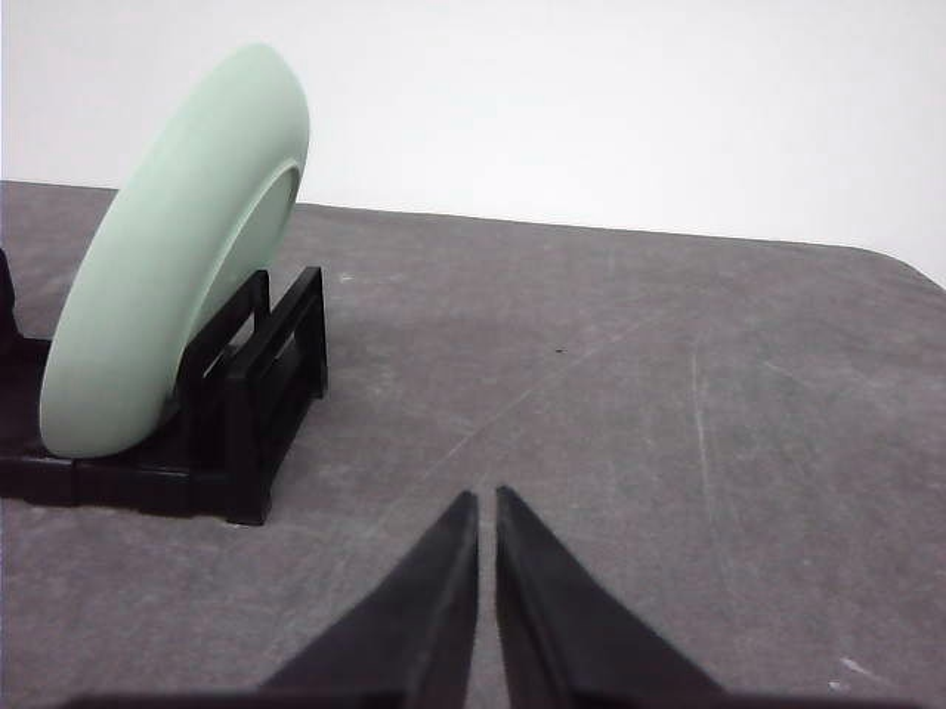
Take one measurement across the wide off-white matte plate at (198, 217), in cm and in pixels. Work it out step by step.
Physical size ~ 17.3 cm
Edge pixels: (45, 447), (293, 78)
Size in pixels = sqrt((293 - 45)**2 + (447 - 78)**2) = 445 px
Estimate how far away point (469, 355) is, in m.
0.447
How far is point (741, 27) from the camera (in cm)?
62.6
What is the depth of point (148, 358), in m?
0.238
